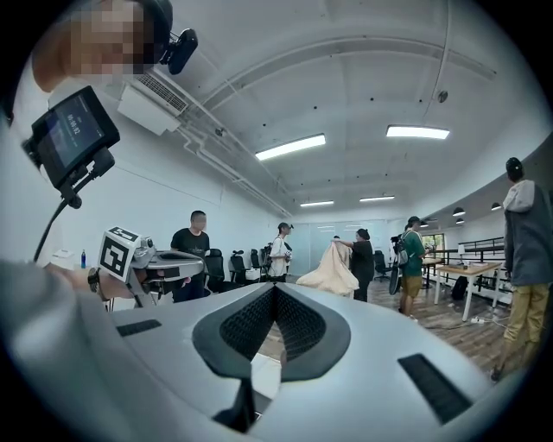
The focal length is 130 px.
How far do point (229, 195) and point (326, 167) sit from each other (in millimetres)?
3048

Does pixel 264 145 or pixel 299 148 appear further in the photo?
pixel 264 145

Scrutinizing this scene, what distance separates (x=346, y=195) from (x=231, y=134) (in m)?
5.13

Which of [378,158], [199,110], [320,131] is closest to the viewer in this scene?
[199,110]

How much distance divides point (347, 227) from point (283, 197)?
3031mm

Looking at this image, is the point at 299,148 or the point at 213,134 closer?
the point at 299,148

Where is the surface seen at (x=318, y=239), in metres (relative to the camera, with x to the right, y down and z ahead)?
(1.839, 0.792, 5.411)

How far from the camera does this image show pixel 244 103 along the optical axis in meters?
1.85

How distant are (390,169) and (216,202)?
537.5 cm

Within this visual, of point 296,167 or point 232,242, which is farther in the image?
point 296,167

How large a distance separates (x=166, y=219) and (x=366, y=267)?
3495 mm

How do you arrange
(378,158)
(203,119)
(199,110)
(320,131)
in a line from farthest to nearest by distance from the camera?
(378,158)
(320,131)
(203,119)
(199,110)

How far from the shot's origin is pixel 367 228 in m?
4.64

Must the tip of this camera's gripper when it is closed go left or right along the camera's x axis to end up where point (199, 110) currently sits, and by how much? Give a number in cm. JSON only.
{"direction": "left", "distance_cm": 134.2}

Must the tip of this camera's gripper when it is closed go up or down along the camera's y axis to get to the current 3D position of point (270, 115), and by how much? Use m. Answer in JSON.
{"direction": "up", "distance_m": 2.121}

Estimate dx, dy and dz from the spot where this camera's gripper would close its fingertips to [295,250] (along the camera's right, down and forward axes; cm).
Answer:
(88.2, 127.4, 559.9)

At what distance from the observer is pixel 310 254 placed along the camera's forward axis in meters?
5.40

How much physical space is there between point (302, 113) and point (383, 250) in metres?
5.33

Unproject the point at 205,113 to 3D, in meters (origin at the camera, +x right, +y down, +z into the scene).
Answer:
(-1.267, -1.947, 1.792)

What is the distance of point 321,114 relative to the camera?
2.03 meters

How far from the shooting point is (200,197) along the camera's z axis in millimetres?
2587

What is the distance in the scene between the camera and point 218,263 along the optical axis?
266.4 centimetres

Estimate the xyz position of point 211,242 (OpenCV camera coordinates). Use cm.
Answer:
(-144.8, 47.6, 276.2)

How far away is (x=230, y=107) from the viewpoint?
191.3cm

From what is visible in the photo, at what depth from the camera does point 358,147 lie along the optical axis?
8.998 feet

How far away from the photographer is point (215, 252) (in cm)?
265.3

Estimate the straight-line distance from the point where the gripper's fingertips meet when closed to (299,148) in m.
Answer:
2.28
